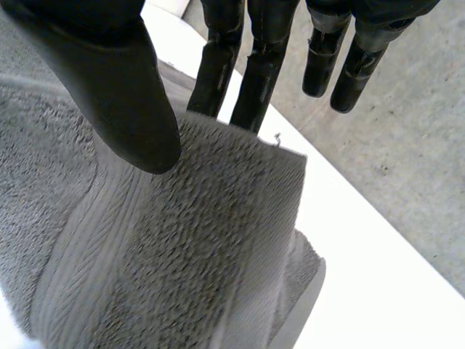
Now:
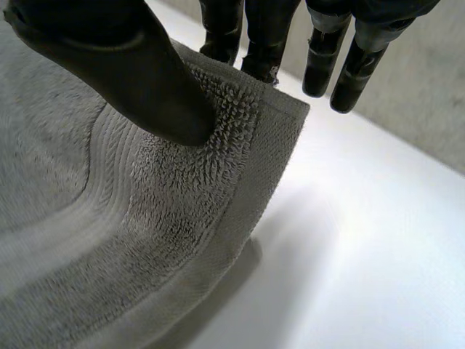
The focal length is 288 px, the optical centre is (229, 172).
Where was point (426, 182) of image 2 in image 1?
[441, 309]
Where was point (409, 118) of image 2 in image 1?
[432, 234]
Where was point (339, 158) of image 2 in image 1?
[361, 259]
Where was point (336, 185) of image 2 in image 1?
[355, 290]
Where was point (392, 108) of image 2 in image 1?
[417, 220]
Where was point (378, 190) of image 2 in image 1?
[394, 307]
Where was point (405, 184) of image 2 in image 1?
[420, 305]
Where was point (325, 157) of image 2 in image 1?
[348, 255]
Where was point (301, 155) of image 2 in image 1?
[325, 248]
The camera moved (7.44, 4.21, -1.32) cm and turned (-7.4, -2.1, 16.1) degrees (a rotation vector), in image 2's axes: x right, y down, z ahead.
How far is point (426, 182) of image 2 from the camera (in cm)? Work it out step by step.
Same point in image 1: (441, 309)
Lens distortion: small
Without the rotation = (441, 309) rotated by (7.4, 2.1, -16.1) degrees = (474, 206)
Disparity in x = 474 - 426 = 48 px
Pixels from centre = 474 - 229 = 245 px
Depth = (focal length · move right - pixels from centre · move ahead) / disparity = (288 · 7.44 - 245 · (-1.32)) / 48 = (2142.72 - (-323.4)) / 48 = 2466.12 / 48 = 51.4 cm
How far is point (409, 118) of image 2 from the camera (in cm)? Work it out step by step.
Same point in image 1: (432, 234)
Lens distortion: small
Without the rotation = (432, 234) rotated by (7.4, 2.1, -16.1) degrees = (451, 137)
Disparity in x = 451 - 409 = 42 px
Pixels from centre = 451 - 229 = 222 px
Depth = (focal length · move right - pixels from centre · move ahead) / disparity = (288 · 7.44 - 222 · (-1.32)) / 42 = (2142.72 - (-293.04)) / 42 = 2435.76 / 42 = 58.0 cm
